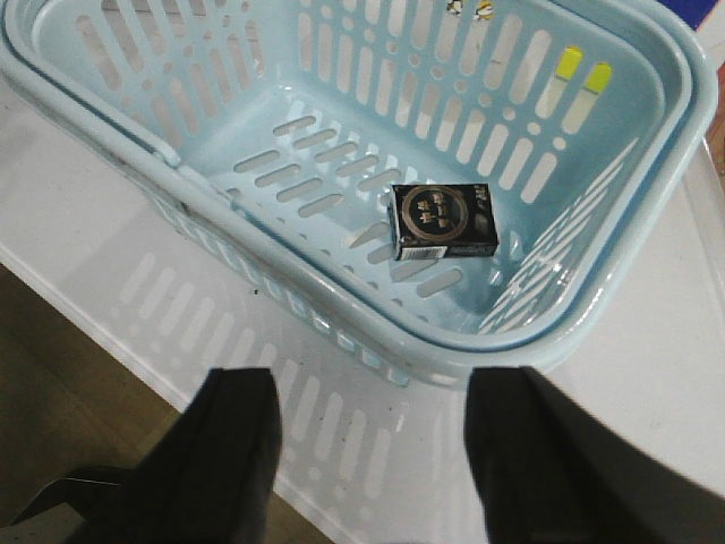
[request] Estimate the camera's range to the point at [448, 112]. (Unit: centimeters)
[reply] 40.2 centimeters
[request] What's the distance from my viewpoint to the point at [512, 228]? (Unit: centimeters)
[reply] 42.8 centimeters
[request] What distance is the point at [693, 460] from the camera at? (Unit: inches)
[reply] 14.6 inches
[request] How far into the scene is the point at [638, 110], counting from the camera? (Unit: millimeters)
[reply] 295 millimeters
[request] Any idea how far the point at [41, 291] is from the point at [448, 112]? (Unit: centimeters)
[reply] 31.9 centimeters
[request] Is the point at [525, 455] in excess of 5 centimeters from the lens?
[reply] yes
